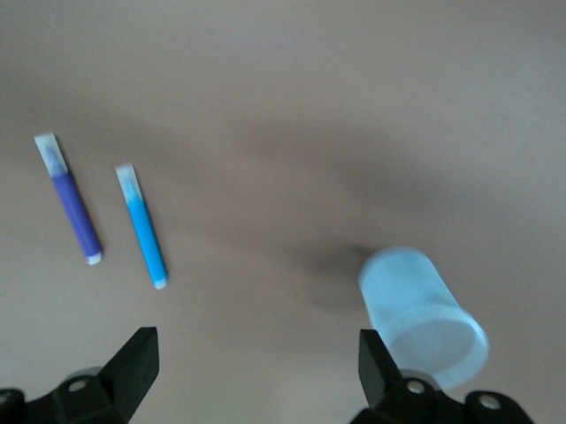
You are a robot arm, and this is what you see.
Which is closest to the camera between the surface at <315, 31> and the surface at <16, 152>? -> the surface at <315, 31>
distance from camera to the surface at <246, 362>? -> about 0.431m
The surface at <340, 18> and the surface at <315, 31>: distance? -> about 0.021m
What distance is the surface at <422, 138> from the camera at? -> about 0.304m
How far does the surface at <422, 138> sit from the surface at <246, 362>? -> about 0.333m
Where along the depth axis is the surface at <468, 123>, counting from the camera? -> about 0.298m
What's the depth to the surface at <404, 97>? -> about 0.290m
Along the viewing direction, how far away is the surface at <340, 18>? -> about 0.265m
